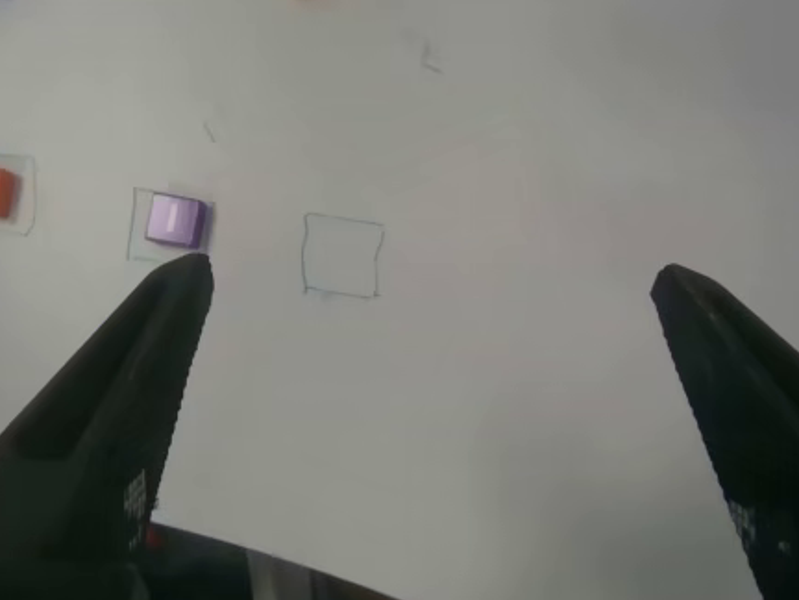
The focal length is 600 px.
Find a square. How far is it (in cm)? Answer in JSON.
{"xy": [343, 241], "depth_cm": 38.1}
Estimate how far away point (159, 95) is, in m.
0.383
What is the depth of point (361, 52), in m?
0.386
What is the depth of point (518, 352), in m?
0.379
